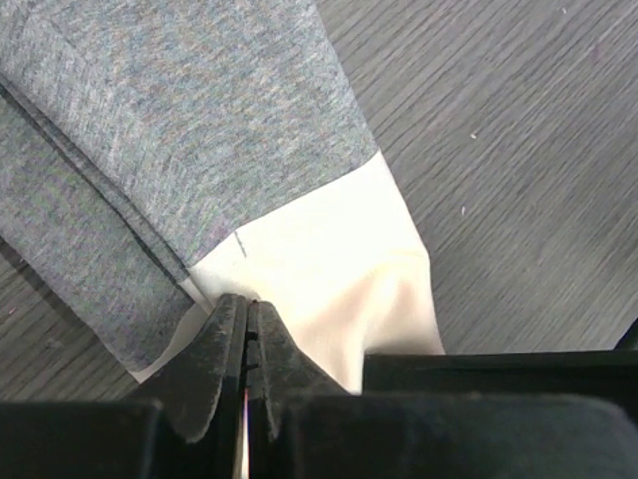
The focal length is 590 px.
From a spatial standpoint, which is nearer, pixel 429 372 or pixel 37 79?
pixel 37 79

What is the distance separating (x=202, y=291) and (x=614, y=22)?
0.180m

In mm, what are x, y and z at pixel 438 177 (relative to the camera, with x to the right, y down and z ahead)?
(36, -19, 185)

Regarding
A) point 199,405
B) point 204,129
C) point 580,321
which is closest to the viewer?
point 199,405

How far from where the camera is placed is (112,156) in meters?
0.120

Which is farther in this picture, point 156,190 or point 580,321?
point 580,321

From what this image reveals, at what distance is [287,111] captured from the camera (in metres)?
0.141

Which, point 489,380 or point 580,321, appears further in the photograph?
point 580,321

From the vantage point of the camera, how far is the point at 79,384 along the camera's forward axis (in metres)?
0.132

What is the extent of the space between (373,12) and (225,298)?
88 mm

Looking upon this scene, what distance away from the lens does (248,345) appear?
0.109 m

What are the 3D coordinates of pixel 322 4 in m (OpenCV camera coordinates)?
(0.001, -0.061, 0.152)

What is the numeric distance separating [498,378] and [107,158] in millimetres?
108

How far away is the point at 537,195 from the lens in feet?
0.697

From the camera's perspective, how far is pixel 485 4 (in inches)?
7.24

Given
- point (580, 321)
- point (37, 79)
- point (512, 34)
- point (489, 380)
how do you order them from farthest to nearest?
point (580, 321) → point (512, 34) → point (489, 380) → point (37, 79)

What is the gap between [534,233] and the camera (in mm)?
215

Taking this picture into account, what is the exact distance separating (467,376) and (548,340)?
9.1cm

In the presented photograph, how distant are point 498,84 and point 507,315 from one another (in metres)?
0.080

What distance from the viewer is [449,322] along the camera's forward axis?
198mm

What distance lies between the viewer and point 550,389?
149mm

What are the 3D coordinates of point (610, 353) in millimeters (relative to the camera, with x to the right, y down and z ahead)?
(65, 26, 139)

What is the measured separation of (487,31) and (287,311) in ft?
0.355
